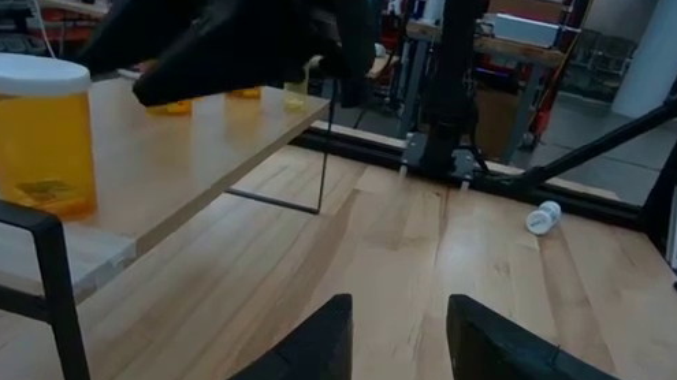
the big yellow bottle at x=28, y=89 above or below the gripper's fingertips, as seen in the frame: above
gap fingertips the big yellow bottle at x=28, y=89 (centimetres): 19
